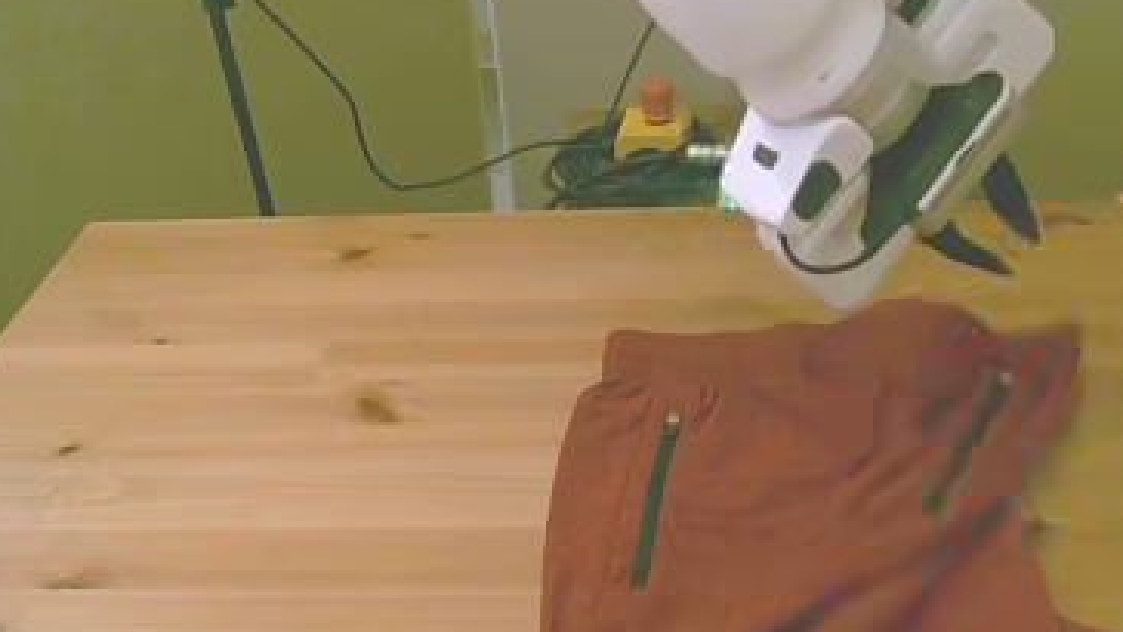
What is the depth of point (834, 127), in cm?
61.0
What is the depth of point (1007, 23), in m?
0.657
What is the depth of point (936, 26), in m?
0.647
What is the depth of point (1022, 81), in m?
0.678
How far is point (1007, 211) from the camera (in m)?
0.723
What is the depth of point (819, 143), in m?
0.614
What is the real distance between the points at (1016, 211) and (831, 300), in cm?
13.9
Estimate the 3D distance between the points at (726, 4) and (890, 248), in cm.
19.6
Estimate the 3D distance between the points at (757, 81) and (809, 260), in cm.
10.8
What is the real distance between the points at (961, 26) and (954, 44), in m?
0.010
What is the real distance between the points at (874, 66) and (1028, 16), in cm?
12.2
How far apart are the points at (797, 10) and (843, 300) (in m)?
0.184
